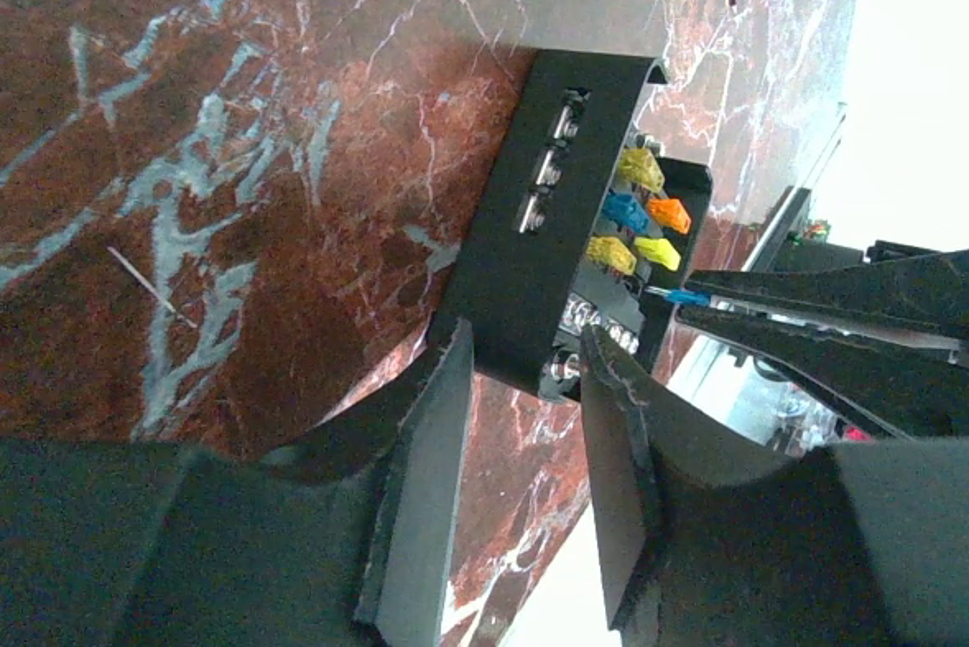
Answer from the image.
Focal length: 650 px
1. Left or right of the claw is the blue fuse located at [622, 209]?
right
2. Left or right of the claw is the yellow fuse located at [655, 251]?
right
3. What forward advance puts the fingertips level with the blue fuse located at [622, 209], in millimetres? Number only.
34
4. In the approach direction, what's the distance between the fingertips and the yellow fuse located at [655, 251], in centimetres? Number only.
4.1
